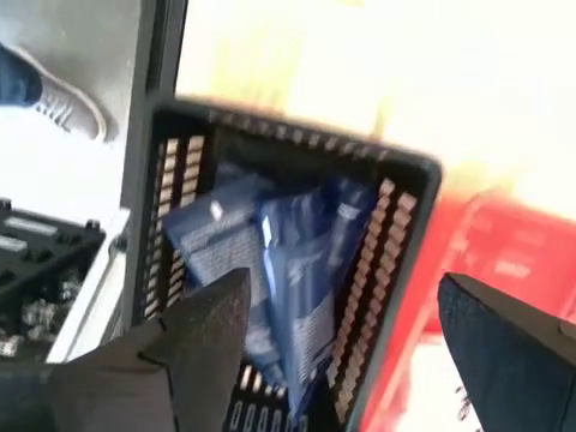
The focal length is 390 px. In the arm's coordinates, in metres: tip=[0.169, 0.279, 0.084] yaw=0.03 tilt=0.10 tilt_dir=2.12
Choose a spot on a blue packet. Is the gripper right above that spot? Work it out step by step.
Blue packet: pixel (295, 216)
Where the gripper would land: (339, 218)
Gap right in the picture ≈ -0.019 m
Gap up in the picture ≈ 0.004 m
Picture right, in the arm's axes = (cos(yaw), sin(yaw)) = (cos(0.03), sin(0.03)) = (1.000, 0.030)
Picture up, in the arm's axes = (-sin(yaw), cos(yaw)) = (-0.030, 1.000)
Move = gap right × picture right + gap up × picture up = -0.019 × (1.000, 0.030) + 0.004 × (-0.030, 1.000) = (-0.019, 0.003) m
Target = tip + move = (0.169, 0.279) + (-0.019, 0.003) = (0.150, 0.282) m
Length of the move = √((-0.019)² + 0.003²) = 0.019 m
Lined up (within 0.02 m)? 0.019 < 0.02, so yes
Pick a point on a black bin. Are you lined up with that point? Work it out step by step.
Black bin: pixel (196, 132)
Where the gripper would land: (339, 218)
Gap right in the picture ≈ -0.063 m
Gap up in the picture ≈ 0.037 m
Picture right, in the arm's axes = (cos(yaw), sin(yaw)) = (cos(0.03), sin(0.03)) = (1.000, 0.030)
Picture up, in the arm's axes = (-sin(yaw), cos(yaw)) = (-0.030, 1.000)
Move = gap right × picture right + gap up × picture up = -0.063 × (1.000, 0.030) + 0.037 × (-0.030, 1.000) = (-0.064, 0.035) m
Target = tip + move = (0.169, 0.279) + (-0.064, 0.035) = (0.105, 0.314) m
Length of the move = √((-0.064)² + 0.035²) = 0.073 m
Lined up (within 0.02 m)? 0.073 ≥ 0.02, so no
